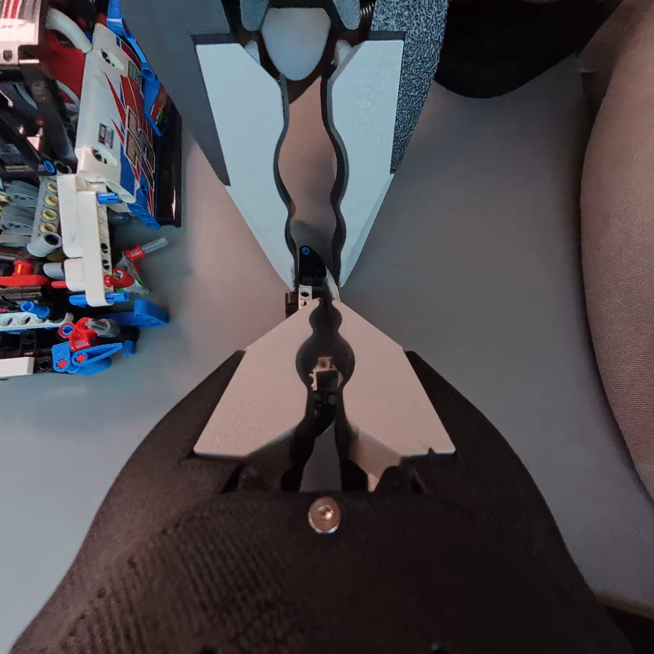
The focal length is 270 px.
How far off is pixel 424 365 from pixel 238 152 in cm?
10.4

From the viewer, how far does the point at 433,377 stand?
86 mm

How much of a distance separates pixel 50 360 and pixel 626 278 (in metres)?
0.303

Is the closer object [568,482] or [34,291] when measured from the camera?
[34,291]

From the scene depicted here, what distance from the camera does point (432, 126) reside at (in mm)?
207

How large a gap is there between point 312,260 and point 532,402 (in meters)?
0.154

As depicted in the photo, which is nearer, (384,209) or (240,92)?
(240,92)

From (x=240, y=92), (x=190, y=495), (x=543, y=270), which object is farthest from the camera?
(x=543, y=270)

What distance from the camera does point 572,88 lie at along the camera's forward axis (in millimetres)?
225

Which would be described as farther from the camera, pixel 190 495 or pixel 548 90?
pixel 548 90

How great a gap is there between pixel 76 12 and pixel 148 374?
0.189m

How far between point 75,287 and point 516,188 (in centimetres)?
27.7

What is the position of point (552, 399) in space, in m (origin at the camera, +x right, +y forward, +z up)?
(0.134, 0.163, -0.043)

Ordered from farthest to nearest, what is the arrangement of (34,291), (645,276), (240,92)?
(645,276), (34,291), (240,92)

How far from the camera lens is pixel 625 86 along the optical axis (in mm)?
160

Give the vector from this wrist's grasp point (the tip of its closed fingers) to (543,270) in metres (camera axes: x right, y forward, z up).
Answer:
(0.145, 0.031, 0.023)

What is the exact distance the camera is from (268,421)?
72 millimetres

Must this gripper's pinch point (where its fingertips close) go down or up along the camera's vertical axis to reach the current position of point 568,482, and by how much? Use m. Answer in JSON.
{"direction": "down", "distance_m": 0.101}

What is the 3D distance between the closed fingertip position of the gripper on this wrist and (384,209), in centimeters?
8.5

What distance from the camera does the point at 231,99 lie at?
9.4 cm

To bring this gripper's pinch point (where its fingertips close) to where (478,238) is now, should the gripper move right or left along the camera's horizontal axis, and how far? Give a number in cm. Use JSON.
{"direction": "right", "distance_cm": 10.3}

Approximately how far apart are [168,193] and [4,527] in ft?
0.631

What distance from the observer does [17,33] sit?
116 millimetres

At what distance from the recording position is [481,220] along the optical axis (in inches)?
7.48

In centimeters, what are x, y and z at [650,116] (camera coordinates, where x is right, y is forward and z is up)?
(17.3, 14.7, 11.3)

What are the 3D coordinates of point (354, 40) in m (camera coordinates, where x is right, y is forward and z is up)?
(0.010, 0.098, 0.103)

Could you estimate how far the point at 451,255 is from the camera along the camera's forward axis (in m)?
0.182
